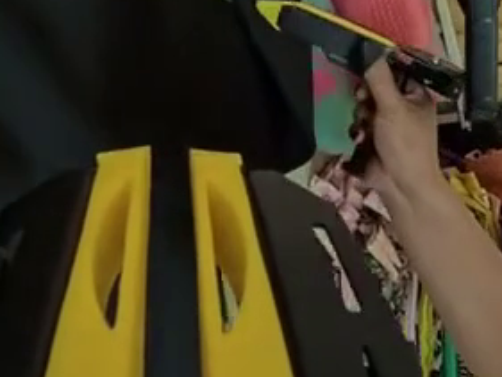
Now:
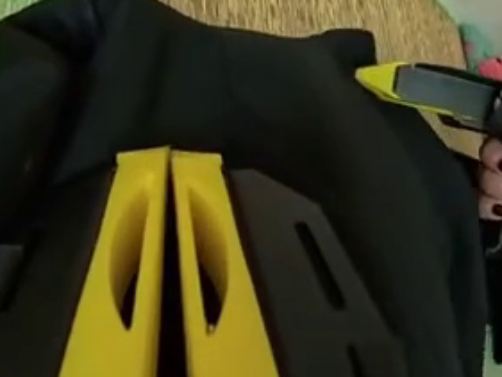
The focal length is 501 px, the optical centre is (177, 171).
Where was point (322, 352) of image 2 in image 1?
on the gripper
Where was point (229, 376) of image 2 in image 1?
moved
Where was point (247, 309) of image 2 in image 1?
moved
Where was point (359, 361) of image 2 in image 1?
on the gripper
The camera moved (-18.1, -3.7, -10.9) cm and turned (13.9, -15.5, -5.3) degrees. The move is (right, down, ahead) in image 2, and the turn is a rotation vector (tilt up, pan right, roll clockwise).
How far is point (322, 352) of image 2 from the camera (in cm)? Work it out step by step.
Same point in image 1: it moves with the camera, so can't triangulate
Depth ≈ 7.5 cm
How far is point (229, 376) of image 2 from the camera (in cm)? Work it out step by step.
Same point in image 1: it moved, so can't triangulate
Depth ≈ 7.2 cm
